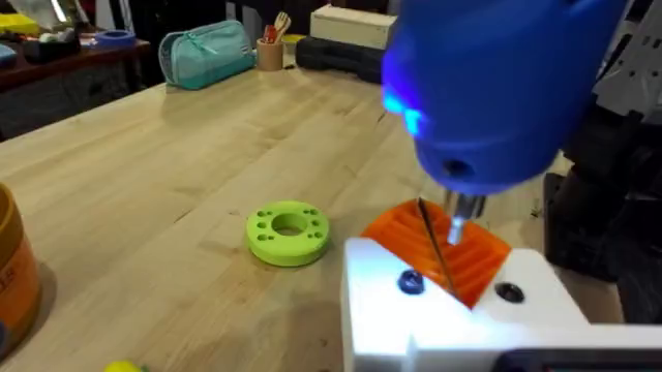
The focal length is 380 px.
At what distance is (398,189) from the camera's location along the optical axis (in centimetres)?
50.6

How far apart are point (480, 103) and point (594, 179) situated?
413mm

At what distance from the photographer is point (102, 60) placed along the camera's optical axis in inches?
60.79

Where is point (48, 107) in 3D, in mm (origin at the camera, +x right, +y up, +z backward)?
(-1675, 490, -2252)

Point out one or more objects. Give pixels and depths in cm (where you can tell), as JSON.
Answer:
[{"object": "orange bucket", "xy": [16, 279], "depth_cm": 28.1}, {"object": "small blue screw", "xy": [411, 283]}]

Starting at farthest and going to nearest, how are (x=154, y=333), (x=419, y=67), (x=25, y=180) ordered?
1. (x=25, y=180)
2. (x=154, y=333)
3. (x=419, y=67)

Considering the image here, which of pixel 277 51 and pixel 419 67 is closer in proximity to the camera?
pixel 419 67

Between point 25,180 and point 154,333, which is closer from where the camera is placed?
point 154,333

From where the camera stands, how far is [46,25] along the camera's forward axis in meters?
1.53

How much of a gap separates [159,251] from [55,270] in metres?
0.09

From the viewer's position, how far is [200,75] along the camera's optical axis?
2.420ft

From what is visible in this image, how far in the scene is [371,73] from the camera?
32.69 inches

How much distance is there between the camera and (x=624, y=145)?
0.35 m

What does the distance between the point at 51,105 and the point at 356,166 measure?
2488 mm

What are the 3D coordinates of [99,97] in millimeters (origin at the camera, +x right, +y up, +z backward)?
(-1436, 581, -2370)

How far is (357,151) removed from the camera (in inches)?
22.93

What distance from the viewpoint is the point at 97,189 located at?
454 mm

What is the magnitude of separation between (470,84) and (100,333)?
33.9 centimetres
